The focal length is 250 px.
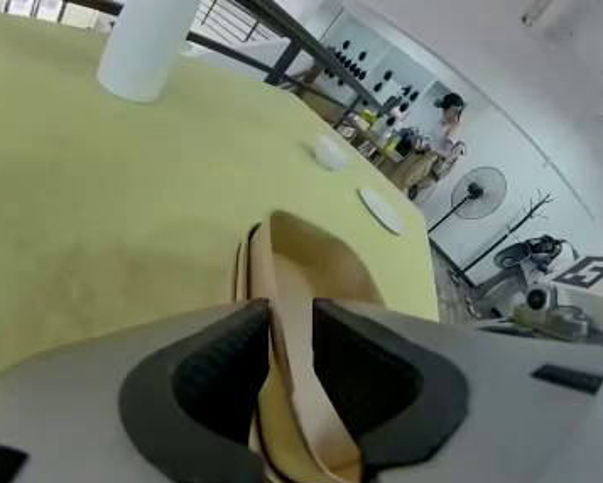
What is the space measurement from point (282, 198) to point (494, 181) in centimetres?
353.3

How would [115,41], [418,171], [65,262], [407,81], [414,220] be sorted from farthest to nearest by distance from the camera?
[407,81] > [418,171] > [414,220] > [115,41] > [65,262]

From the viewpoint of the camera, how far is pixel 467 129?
3.005 metres

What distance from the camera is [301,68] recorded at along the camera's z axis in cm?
327.7

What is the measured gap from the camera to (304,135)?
0.639 meters

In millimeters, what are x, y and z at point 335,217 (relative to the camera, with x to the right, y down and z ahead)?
(57, -40, 429)

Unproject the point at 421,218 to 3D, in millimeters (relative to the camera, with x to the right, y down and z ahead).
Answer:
(446, -70, 909)

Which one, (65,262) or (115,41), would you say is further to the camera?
(115,41)

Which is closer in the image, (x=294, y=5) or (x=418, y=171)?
(x=418, y=171)

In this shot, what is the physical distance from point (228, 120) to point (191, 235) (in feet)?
0.919

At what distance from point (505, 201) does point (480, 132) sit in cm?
102.1

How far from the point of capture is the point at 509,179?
290.3cm

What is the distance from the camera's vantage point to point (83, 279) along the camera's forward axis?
134 mm

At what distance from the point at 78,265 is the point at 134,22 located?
267 mm

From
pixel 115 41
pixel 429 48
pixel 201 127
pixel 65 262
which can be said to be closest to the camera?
pixel 65 262

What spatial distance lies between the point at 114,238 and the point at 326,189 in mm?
386

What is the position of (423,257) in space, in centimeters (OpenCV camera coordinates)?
(29.5, 4.8, 60.7)

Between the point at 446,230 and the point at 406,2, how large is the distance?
3440mm

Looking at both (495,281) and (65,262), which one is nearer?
(65,262)

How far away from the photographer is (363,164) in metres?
0.876

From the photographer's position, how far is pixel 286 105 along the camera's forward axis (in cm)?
74.3

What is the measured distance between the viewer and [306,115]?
2.708ft

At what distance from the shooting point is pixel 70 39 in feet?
0.704
